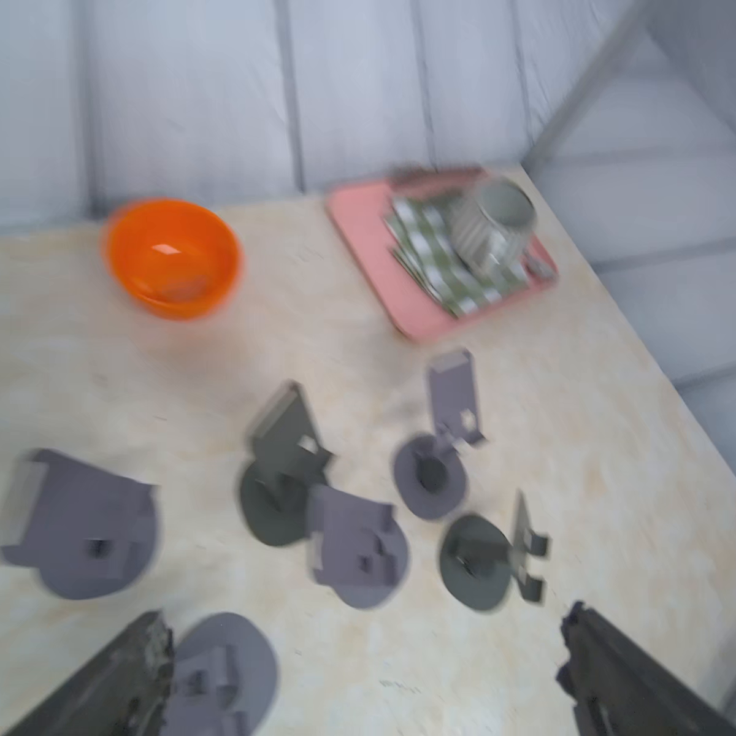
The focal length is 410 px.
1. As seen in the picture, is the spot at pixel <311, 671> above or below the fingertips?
Below.
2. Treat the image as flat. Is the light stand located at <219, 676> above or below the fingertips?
Below.
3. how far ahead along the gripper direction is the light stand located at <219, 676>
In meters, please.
0.119 m.
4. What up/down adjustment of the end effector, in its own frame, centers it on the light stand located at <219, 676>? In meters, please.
Down by 0.224 m.
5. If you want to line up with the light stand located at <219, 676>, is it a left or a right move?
Left.
